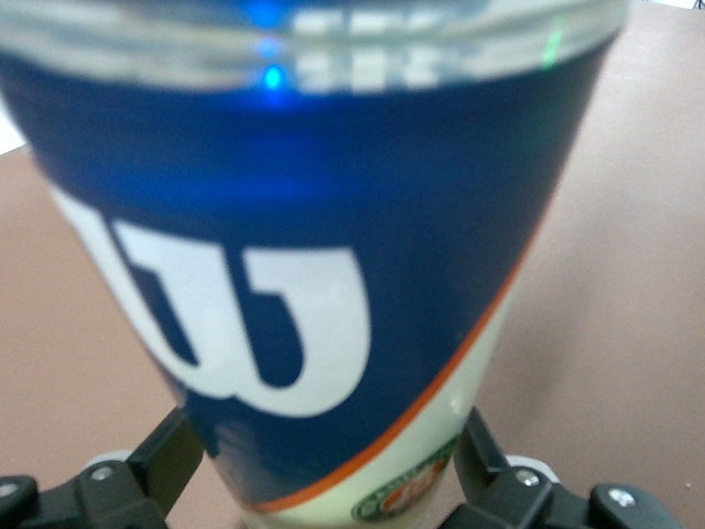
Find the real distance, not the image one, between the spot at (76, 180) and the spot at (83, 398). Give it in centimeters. 18.0 cm or so.
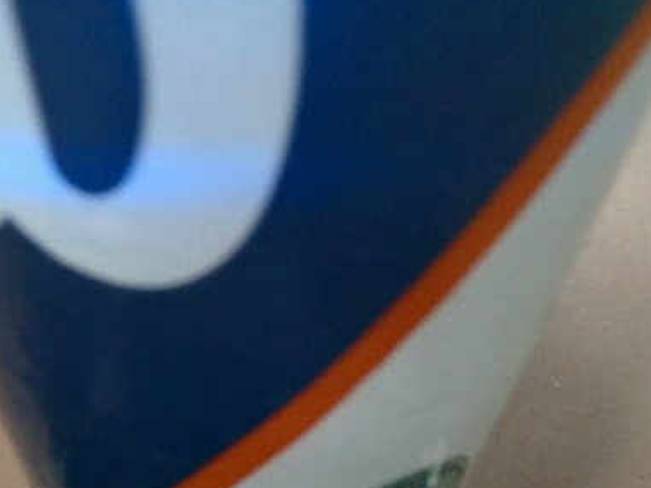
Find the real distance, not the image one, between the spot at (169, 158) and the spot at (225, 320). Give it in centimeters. 1.8 cm or so.
